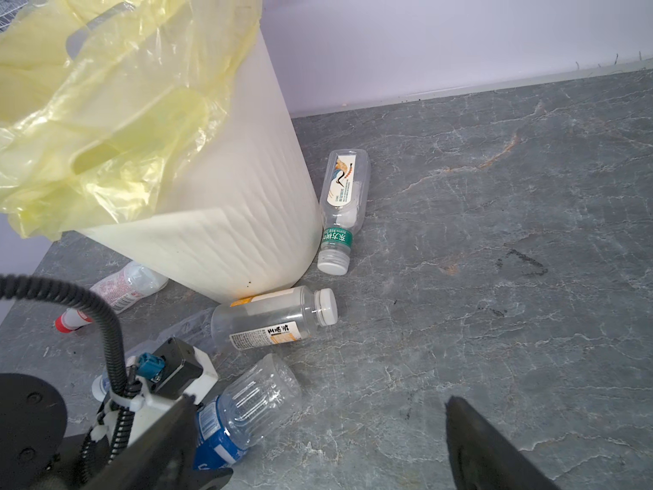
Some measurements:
### For reaching the orange-labelled bottle seen at <268, 322>, does the green-necked bottle seen at <342, 201> go up or down in the picture?
down

### What lateral direction in this image must the orange-labelled bottle seen at <268, 322> travel to become aligned with the gripper?
right

### Should the gripper move right or left so that it ends up closer to the green-necked bottle seen at <342, 201>?
right

